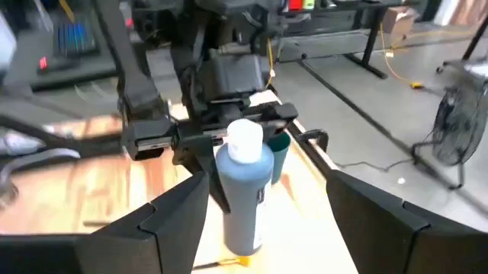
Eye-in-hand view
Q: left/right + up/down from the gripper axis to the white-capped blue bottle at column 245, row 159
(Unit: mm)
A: left by 14 millimeters and down by 29 millimeters
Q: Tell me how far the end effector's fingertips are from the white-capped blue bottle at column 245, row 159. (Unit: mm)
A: 85 millimeters
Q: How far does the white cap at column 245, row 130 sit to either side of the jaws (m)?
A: left by 0.014 meters
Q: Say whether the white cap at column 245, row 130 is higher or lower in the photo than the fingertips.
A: higher
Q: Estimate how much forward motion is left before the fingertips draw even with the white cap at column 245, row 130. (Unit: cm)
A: 8.3 centimeters
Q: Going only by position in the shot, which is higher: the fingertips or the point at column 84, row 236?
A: the fingertips
